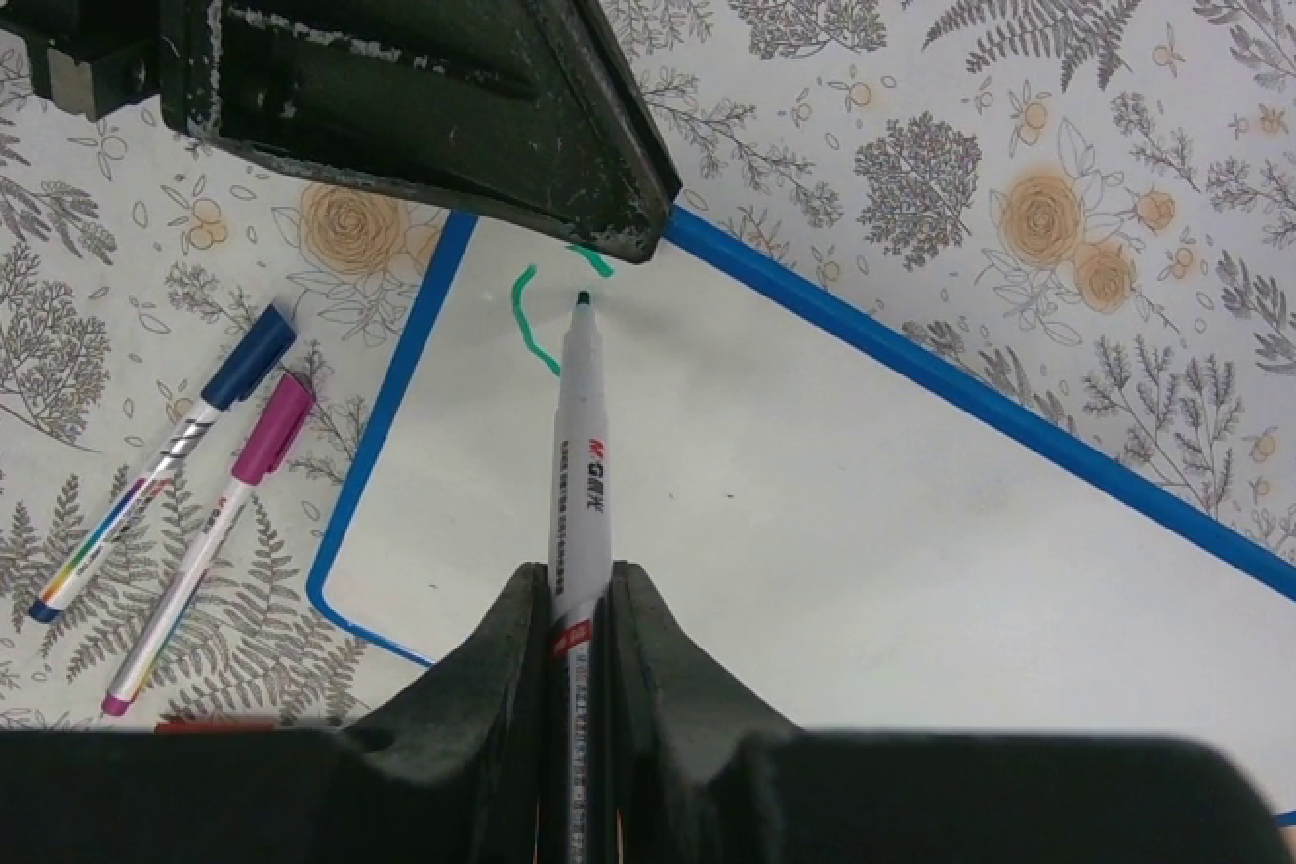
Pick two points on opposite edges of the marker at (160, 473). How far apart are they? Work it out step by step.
Real size ≈ 14.0 cm
Edges: (43, 621), (285, 318)
Size in the image = √((285 − 43)² + (621 − 318)²) = 388 px
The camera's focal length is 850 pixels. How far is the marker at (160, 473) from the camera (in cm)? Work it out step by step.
Depth = focal length × real size / size in the image = 850 × 14.0 / 388 = 30.7 cm
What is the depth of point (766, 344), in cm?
17.7
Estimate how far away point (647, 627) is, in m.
0.11
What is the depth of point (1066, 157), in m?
0.36
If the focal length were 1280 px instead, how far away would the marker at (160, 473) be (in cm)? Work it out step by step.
Depth = focal length × real size / size in the image = 1280 × 14.0 / 388 = 46.2 cm
